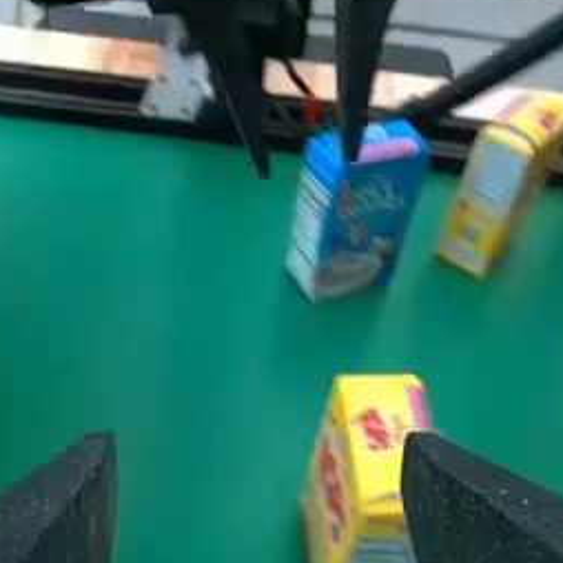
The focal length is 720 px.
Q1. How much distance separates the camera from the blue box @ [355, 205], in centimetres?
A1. About 48.0 cm.

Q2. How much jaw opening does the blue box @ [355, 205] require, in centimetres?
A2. About 8.3 cm.

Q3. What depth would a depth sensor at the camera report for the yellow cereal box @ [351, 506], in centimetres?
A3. About 31.6 cm.

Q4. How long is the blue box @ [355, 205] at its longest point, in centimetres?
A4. About 12.7 cm.

